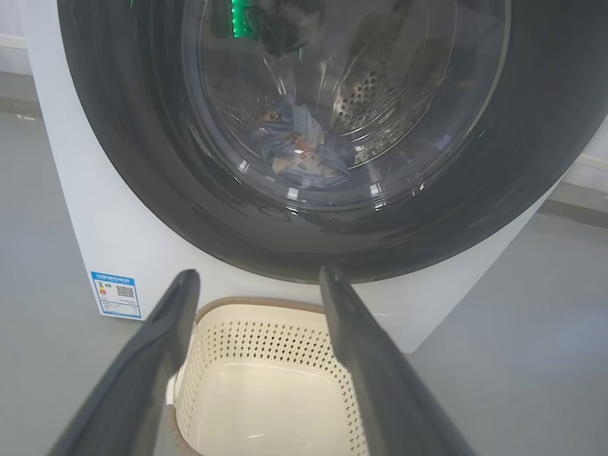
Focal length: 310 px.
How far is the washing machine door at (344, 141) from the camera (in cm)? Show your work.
Actual span ≈ 45.3 cm
Edges: (99, 141), (588, 141)
Span in pixels = 588 − 99 = 489 px
Depth = focal length × actual span / span in pixels = 310 × 45.3 / 489 = 28.7 cm
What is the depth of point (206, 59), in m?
0.307
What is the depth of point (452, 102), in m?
0.305
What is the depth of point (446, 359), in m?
0.583
